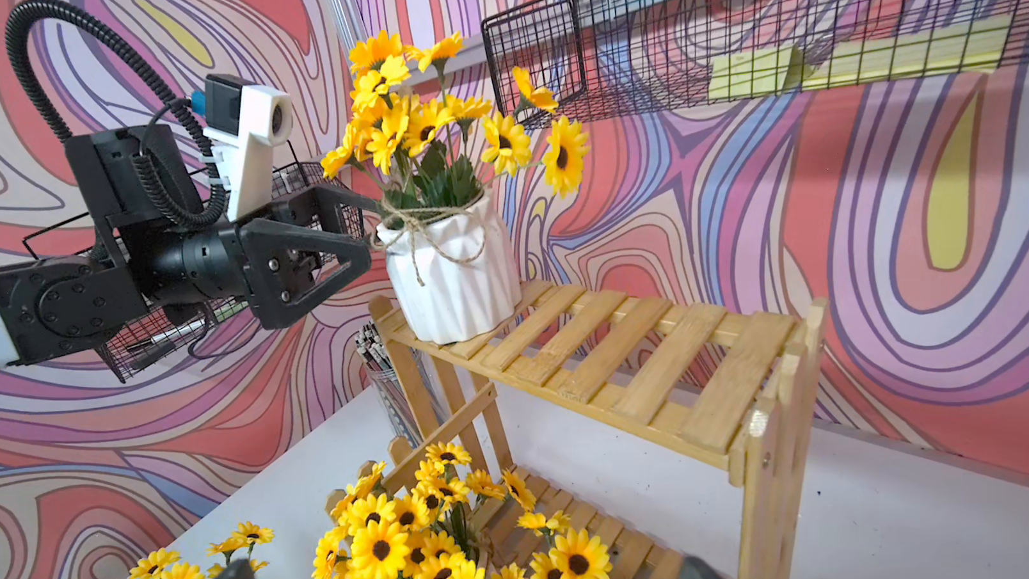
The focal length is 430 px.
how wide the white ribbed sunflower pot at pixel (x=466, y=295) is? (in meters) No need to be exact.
0.09m
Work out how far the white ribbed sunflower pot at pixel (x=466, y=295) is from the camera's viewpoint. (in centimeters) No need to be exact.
29cm
